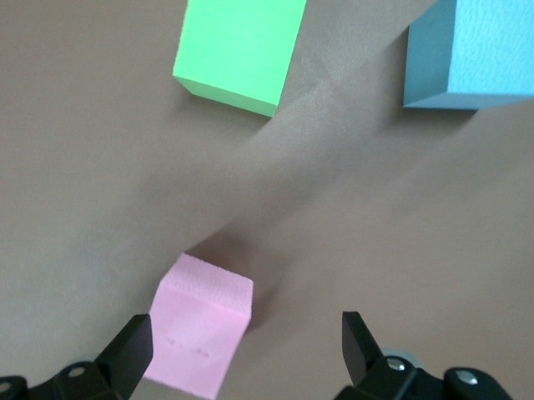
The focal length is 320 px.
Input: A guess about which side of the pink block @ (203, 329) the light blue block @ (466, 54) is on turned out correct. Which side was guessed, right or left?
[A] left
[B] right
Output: [B]
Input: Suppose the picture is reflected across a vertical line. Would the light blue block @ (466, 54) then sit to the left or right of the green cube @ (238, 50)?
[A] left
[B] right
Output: [A]
